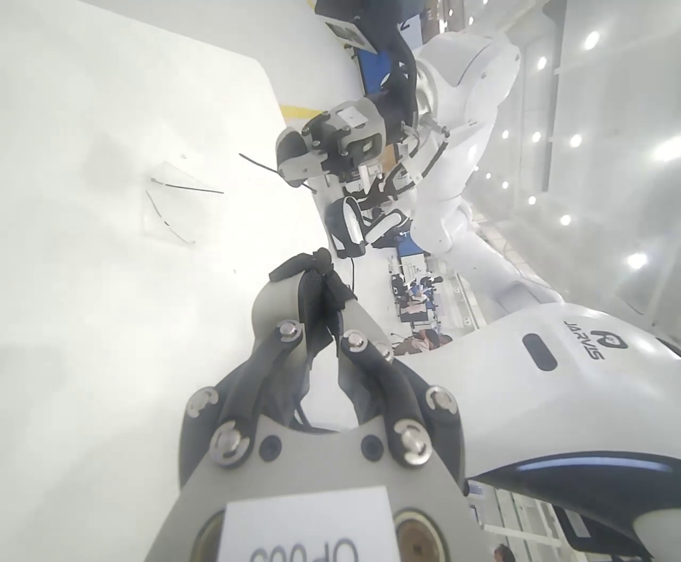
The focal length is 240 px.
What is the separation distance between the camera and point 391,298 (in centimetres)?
531.2

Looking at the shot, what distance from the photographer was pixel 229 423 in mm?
64

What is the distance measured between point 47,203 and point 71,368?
0.551 feet

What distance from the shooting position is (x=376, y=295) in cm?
425.0

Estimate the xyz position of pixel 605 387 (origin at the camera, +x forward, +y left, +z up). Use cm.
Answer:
(29.2, -34.2, -13.3)

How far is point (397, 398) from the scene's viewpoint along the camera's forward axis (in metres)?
0.071

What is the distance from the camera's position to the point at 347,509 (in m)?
0.052

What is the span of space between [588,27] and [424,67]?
20.631 ft

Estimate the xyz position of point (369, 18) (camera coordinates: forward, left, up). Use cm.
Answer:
(17.6, -3.1, 19.3)

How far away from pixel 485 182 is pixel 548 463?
23.860 ft

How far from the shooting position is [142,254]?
31.5 cm

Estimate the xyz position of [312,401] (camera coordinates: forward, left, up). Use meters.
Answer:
(0.509, 0.033, -0.261)

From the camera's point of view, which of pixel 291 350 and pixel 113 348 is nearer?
pixel 291 350

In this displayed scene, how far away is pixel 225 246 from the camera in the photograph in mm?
449

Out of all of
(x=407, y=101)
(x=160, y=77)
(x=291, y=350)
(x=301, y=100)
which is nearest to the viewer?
(x=291, y=350)

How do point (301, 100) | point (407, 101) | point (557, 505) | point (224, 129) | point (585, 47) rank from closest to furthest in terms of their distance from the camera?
point (407, 101) < point (557, 505) < point (224, 129) < point (301, 100) < point (585, 47)

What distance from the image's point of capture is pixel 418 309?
17.042 feet

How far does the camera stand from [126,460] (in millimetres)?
266

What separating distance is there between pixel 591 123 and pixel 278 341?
20.189ft

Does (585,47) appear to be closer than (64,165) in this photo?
No

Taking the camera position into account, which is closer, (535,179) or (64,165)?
(64,165)

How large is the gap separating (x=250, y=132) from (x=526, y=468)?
0.804 meters

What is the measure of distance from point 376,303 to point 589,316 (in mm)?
3871
